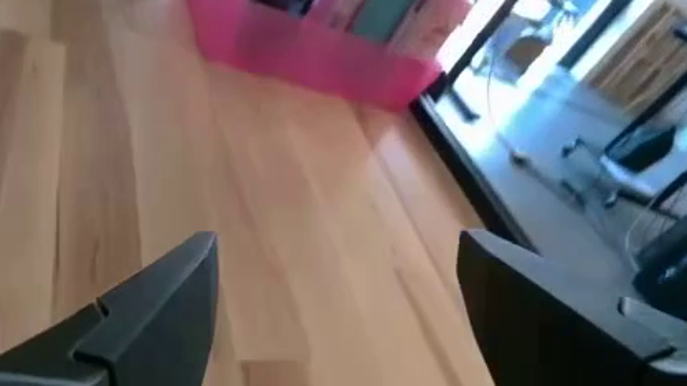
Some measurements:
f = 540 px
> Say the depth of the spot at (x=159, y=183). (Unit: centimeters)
32.1 centimeters from the camera.
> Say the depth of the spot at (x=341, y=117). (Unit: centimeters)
50.7 centimeters from the camera.
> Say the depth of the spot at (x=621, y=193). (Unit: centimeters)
319.0 centimeters from the camera.
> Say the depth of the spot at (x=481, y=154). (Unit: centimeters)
281.8 centimeters from the camera.
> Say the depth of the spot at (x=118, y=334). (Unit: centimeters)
6.3 centimeters from the camera.
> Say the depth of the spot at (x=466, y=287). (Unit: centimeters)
10.5 centimeters from the camera.
